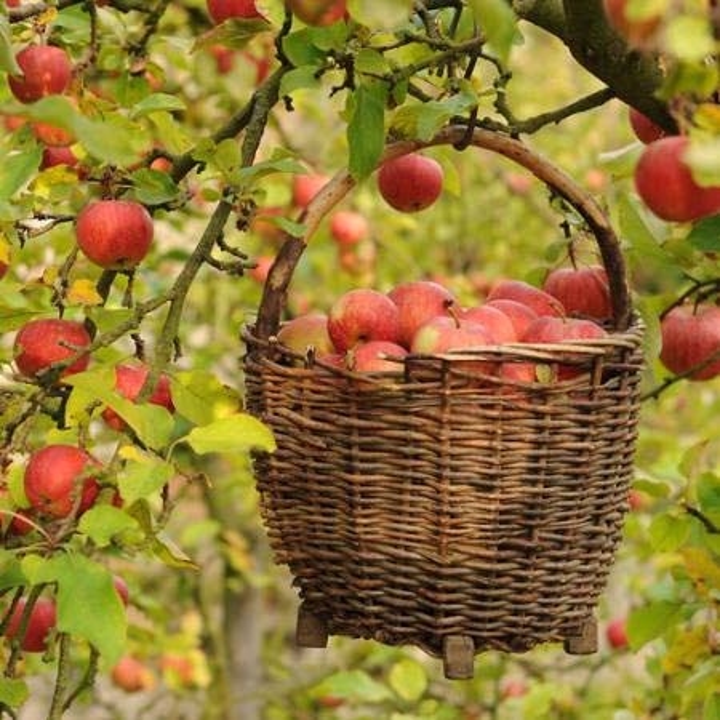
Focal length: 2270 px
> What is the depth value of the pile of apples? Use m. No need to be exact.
1.9
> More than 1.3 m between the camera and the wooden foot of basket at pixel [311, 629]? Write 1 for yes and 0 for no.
1
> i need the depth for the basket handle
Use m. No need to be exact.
2.0
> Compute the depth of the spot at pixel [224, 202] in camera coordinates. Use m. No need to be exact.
2.1
